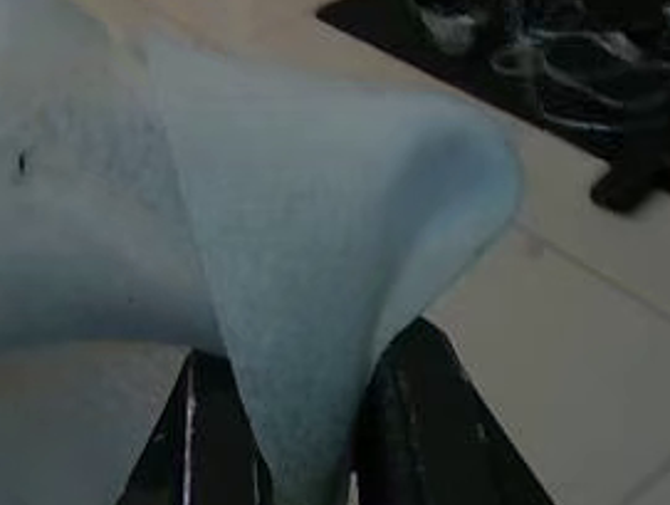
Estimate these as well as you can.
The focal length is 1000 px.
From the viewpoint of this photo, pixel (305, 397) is 8 centimetres away.
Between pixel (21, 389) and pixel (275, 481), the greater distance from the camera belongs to pixel (21, 389).
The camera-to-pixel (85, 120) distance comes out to 10 centimetres.
